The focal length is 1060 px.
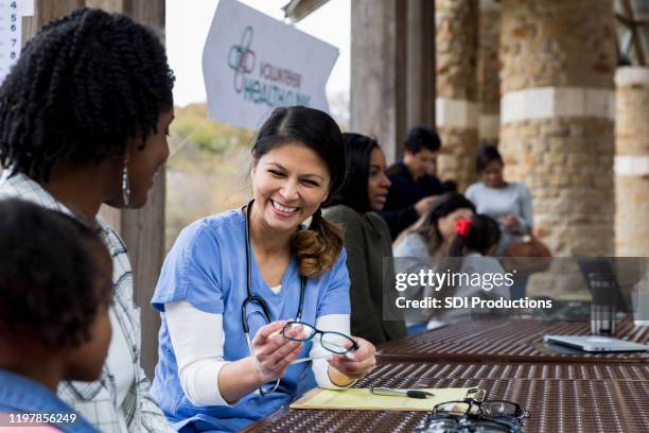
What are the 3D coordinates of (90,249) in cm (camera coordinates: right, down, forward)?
(-24, 3, 107)

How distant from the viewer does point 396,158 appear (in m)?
6.11

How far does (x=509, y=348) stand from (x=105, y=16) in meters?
1.67

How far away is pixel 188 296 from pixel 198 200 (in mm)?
24225

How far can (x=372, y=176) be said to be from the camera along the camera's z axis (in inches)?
153

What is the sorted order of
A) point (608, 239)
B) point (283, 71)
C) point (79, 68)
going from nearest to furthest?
point (79, 68) → point (283, 71) → point (608, 239)

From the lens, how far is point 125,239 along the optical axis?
2.95m

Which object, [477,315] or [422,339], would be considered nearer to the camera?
[422,339]

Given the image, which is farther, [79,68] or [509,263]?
[509,263]

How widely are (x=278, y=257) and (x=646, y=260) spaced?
1687 millimetres

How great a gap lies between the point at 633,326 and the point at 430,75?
168 inches

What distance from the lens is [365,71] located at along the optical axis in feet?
19.3

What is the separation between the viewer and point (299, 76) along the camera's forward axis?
4.19 meters

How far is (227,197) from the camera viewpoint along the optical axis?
2.79 meters

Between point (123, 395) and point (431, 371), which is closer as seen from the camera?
point (123, 395)

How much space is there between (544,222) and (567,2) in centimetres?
243

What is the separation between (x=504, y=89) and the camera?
12.0 meters

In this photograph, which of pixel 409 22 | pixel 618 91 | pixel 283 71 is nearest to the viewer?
pixel 283 71

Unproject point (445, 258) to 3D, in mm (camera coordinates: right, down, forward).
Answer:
(516, 178, 4488)

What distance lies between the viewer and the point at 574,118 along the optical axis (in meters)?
11.4

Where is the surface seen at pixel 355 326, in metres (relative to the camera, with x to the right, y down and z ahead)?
(0.10, 0.37, 3.52)

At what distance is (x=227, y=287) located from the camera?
7.57 feet

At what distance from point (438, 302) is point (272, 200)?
182cm
